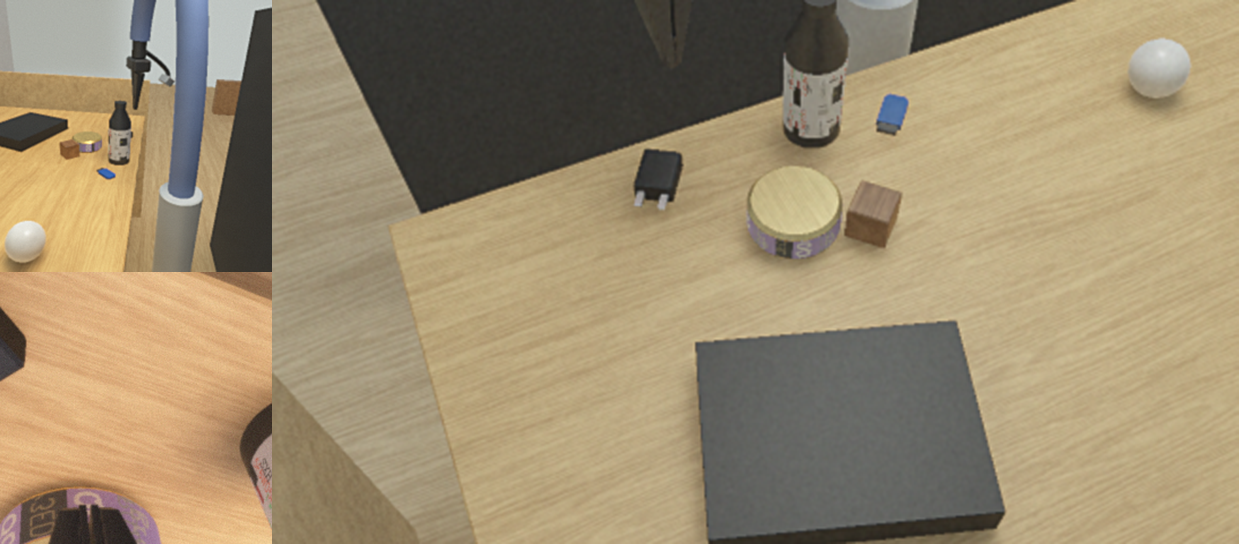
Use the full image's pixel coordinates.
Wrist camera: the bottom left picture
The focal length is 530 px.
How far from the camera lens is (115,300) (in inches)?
7.75

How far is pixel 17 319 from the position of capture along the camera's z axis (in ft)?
0.642

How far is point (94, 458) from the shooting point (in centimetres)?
24.6

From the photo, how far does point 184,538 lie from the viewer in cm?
29.1
